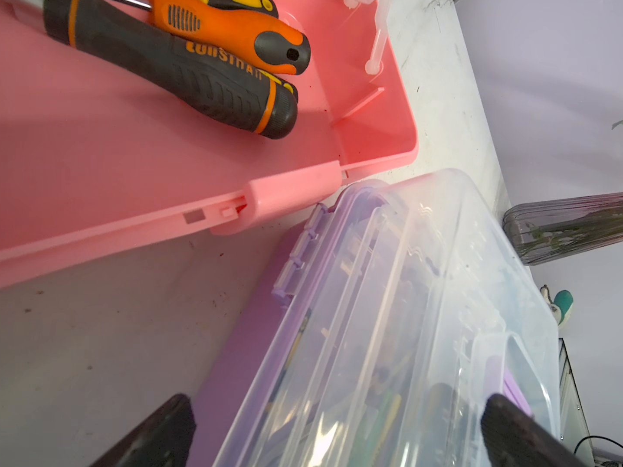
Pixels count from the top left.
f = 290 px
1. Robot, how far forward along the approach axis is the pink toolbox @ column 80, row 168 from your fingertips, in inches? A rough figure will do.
3in
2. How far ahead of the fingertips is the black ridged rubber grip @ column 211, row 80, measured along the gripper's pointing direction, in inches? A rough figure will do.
4in
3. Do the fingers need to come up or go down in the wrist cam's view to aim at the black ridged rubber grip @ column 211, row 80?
up
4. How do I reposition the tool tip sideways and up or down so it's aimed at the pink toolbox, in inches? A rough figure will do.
left 5in, up 2in
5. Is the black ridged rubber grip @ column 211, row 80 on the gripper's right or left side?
left
